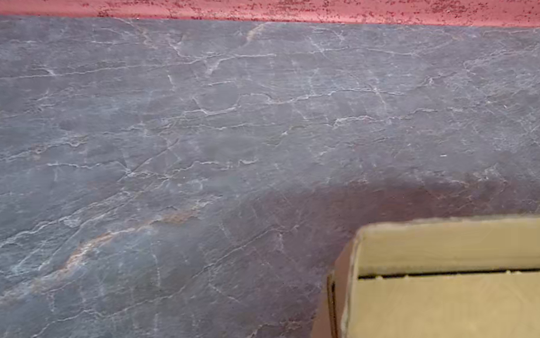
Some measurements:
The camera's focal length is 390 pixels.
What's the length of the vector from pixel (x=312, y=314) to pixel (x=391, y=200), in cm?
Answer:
10.7 centimeters
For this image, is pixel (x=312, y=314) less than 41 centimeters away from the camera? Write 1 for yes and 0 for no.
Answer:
1
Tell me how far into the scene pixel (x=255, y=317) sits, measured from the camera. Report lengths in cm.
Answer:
25.3 centimeters
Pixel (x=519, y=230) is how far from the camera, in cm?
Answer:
9.7 centimeters
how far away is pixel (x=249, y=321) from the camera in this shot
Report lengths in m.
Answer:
0.252 meters
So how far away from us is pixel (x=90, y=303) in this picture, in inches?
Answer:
10.4 inches
